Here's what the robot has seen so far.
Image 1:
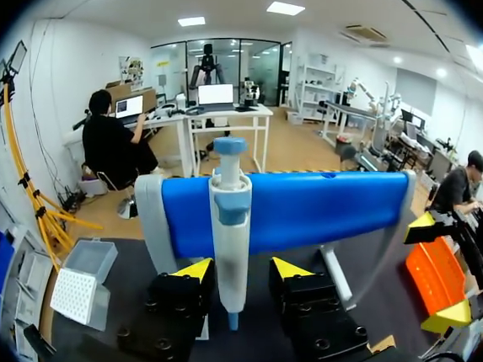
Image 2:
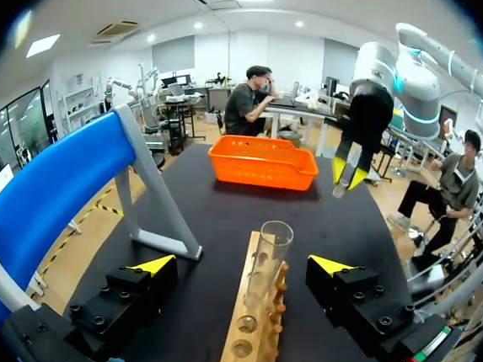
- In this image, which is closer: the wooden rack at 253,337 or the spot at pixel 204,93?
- Looks like the wooden rack at 253,337.
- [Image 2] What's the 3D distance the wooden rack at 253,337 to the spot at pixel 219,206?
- Estimated: 31.6 cm.
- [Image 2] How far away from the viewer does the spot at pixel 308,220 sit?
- About 39.0 cm.
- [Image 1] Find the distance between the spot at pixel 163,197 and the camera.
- The camera is 11.9 cm from the spot at pixel 163,197.
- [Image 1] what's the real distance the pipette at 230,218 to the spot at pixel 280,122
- Estimated: 409.8 cm.
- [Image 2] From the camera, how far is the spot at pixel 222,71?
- I'd estimate 453.9 cm.
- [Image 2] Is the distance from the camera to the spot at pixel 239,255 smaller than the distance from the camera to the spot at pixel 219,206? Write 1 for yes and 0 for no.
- 1
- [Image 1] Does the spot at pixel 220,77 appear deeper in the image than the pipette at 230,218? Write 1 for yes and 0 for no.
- 1
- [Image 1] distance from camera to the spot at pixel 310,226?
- Somewhere near 14.3 cm.
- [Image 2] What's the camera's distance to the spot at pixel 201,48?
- I'd estimate 419.5 cm.
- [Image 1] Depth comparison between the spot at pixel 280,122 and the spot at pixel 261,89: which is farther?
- My answer is the spot at pixel 261,89.
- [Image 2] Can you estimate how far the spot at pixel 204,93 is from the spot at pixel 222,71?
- Best guess: 86.7 cm.
